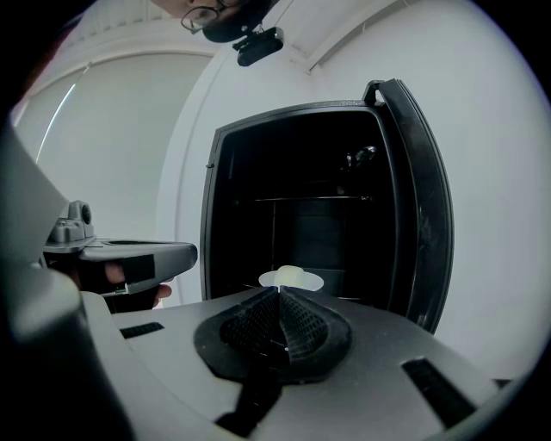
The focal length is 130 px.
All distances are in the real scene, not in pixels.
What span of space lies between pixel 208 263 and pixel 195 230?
42.2 centimetres

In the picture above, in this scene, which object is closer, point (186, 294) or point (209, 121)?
point (186, 294)

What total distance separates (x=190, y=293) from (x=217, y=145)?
1.841 feet

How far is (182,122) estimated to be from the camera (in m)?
0.558

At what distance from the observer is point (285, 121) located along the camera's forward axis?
220 millimetres

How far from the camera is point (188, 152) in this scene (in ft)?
1.891

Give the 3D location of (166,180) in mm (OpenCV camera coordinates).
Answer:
(-543, -199, 514)

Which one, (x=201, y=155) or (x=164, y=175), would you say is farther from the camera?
(x=201, y=155)

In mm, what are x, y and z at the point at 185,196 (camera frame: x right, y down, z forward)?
(-451, -118, 562)

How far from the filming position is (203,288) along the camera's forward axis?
9.32 inches

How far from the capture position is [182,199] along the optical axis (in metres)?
0.554

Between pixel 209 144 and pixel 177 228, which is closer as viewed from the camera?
pixel 177 228

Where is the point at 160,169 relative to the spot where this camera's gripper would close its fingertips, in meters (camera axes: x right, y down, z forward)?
(-0.574, -0.311, 0.390)

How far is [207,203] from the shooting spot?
255 mm

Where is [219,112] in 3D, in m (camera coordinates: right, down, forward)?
(-0.387, -0.728, 0.681)

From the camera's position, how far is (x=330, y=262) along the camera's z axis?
16.86 inches

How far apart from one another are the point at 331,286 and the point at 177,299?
67.2 cm

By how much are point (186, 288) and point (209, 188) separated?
477 mm

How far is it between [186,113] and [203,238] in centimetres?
86.8

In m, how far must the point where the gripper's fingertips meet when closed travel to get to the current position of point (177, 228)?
0.628

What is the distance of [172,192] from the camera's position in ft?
1.734

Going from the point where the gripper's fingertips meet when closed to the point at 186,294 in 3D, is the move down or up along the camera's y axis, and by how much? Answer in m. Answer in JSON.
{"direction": "down", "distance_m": 0.265}

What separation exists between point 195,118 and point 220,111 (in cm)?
18.5

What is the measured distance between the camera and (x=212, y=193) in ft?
0.838
